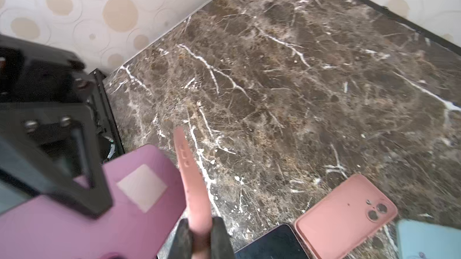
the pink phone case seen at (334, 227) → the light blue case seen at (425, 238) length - 0.117 m
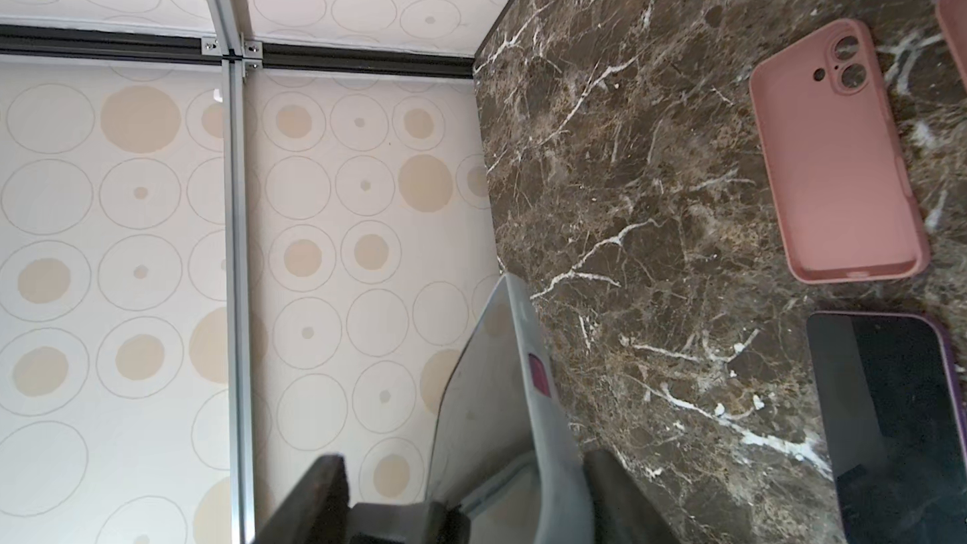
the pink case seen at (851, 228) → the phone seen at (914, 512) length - 0.156 m
